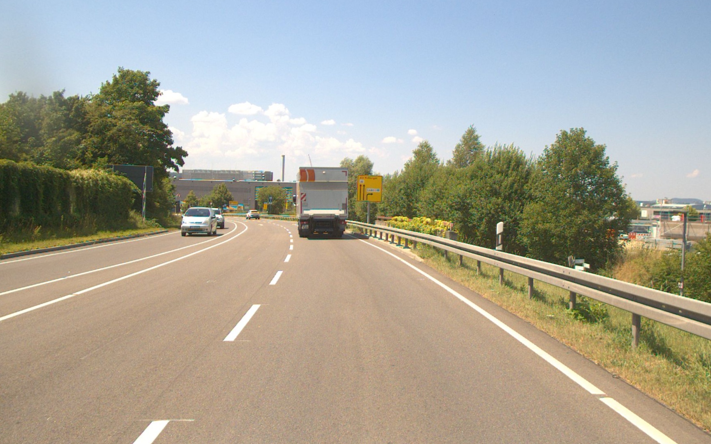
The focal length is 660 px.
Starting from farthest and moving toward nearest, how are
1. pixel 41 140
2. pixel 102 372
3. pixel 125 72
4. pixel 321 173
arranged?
pixel 125 72
pixel 41 140
pixel 321 173
pixel 102 372

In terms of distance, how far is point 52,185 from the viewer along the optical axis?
31481mm

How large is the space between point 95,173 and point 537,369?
118 ft

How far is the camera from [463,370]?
6.42 meters

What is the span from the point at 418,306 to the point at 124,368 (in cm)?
511

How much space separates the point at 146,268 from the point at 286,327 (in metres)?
9.35

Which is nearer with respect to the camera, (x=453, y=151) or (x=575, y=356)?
(x=575, y=356)

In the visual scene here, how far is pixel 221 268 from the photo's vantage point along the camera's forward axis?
16837mm

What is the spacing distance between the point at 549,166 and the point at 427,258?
22.3 metres

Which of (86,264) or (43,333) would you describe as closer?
(43,333)

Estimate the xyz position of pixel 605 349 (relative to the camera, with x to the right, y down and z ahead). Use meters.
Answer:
(2.68, 1.31, 7.06)

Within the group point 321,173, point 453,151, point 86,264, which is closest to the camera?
point 86,264

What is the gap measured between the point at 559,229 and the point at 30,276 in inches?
1131

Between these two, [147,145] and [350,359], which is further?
[147,145]

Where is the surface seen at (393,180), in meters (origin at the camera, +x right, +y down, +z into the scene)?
(4.45, -4.65, 76.88)

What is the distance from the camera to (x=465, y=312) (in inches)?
391

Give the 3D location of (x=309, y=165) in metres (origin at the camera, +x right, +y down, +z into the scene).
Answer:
(-2.33, -2.75, 33.76)

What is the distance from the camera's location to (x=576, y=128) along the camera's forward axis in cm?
3757

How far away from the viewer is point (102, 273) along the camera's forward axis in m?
15.6

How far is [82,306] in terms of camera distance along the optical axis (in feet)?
33.9

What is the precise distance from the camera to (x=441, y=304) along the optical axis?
10.7m

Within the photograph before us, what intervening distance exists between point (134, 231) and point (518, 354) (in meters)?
34.3

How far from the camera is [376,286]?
13178mm
